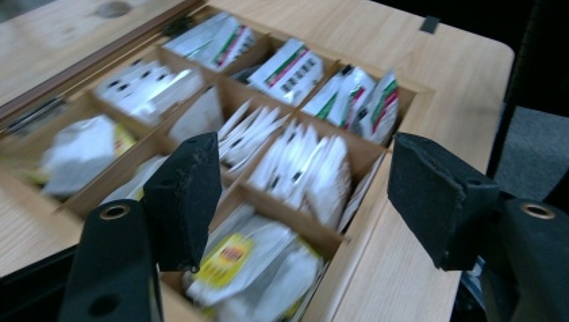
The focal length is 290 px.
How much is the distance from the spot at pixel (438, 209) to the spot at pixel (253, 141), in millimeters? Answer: About 139 mm
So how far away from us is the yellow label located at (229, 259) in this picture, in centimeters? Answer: About 15.6 cm
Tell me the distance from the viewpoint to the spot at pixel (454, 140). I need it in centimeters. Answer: About 29.9 cm
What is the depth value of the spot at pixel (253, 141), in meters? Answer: About 0.193 m
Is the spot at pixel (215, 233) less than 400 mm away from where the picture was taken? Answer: Yes
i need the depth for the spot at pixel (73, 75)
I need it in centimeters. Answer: About 20.8 cm
